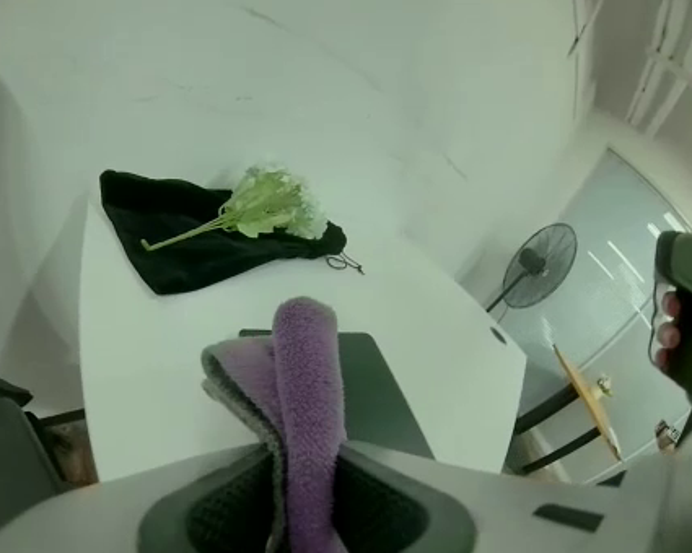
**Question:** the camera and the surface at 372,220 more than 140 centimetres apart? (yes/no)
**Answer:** No

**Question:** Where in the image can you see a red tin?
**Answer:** This image doesn't seem to have a red tin in it.

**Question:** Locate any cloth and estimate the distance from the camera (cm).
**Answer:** 310,444, 8.1 centimetres

